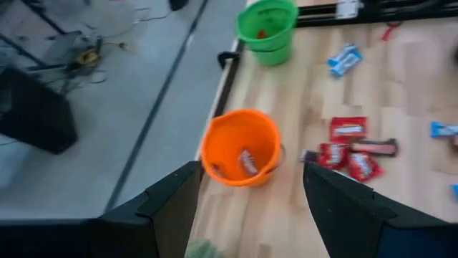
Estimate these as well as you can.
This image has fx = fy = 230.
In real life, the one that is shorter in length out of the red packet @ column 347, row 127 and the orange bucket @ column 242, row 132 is the red packet.
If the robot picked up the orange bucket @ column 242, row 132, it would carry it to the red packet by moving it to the right in the frame.
